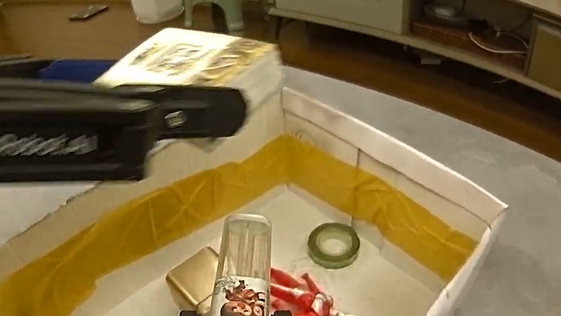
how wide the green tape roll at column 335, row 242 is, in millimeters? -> Roughly 49 millimeters.
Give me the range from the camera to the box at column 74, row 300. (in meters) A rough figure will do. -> Around 0.33 meters.
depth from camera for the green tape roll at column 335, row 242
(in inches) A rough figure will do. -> Depth: 15 inches.
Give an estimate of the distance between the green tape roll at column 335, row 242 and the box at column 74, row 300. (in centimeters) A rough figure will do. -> It's about 24 centimeters.
